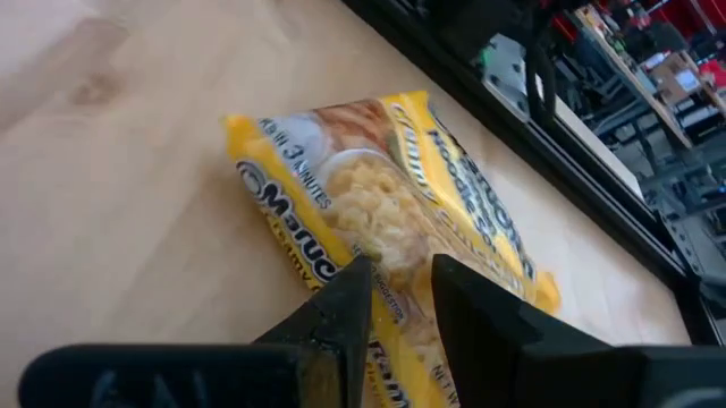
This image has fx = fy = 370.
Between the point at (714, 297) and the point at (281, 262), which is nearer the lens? the point at (281, 262)
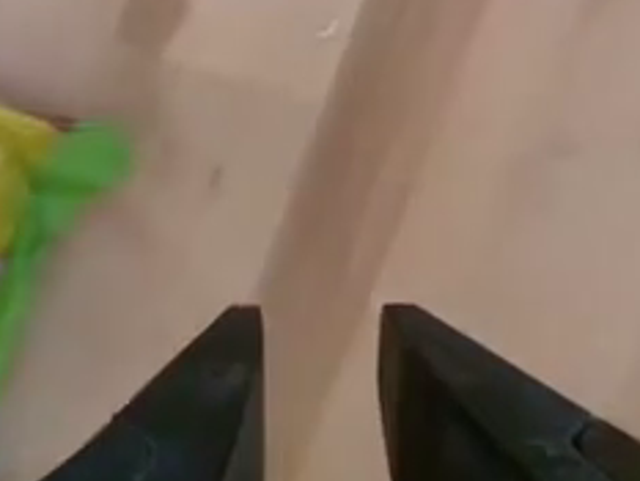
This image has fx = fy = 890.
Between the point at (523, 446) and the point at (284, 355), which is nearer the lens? the point at (523, 446)
